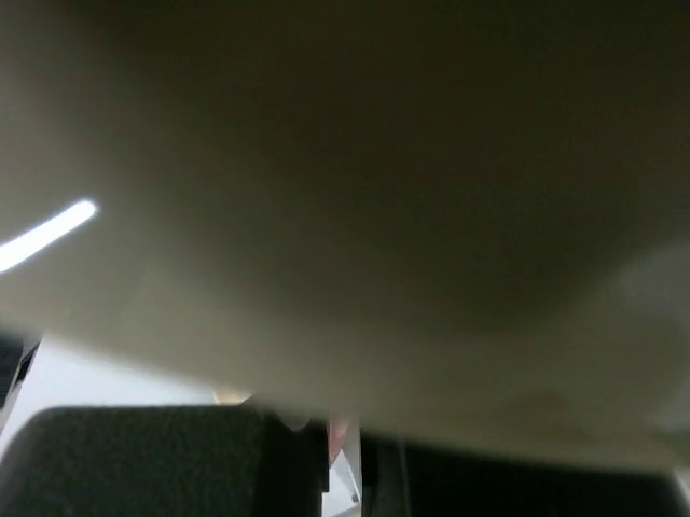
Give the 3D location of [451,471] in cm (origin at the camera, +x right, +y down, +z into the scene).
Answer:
(0.8, 1.6, 3.1)

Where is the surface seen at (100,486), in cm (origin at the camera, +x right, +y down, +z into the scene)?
(-1.8, 1.6, 3.0)

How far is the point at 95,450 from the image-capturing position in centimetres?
3.2

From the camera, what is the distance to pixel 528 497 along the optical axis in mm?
29

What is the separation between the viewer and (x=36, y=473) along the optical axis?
0.031m

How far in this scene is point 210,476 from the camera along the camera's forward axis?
30 millimetres

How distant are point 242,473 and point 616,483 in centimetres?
2.8

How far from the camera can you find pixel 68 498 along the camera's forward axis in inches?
1.14

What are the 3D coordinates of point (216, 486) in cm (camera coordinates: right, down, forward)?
(-0.9, 1.6, 3.0)

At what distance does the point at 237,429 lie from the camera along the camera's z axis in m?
0.033

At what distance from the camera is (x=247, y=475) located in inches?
1.28

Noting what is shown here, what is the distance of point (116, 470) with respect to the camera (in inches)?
1.21

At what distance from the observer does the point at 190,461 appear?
3.1 centimetres
